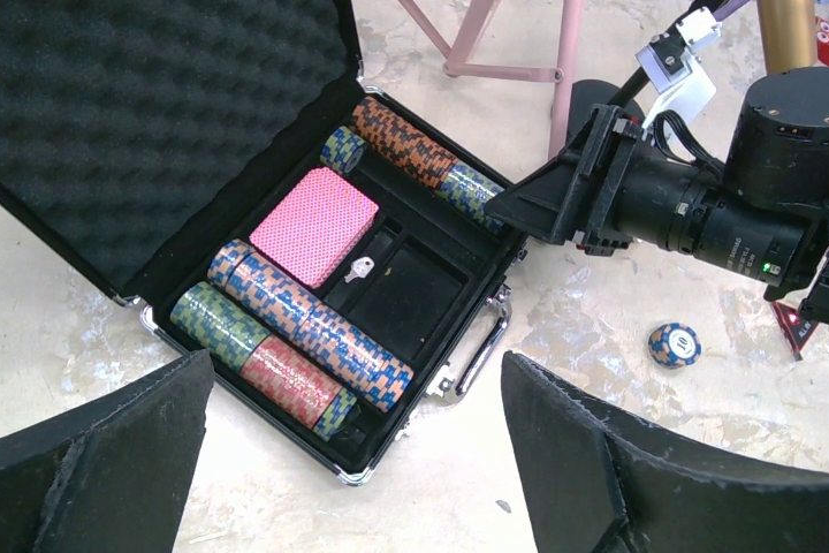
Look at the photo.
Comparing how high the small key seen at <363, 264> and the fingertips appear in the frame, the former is higher.
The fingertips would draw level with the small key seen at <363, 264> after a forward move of 22.1 cm.
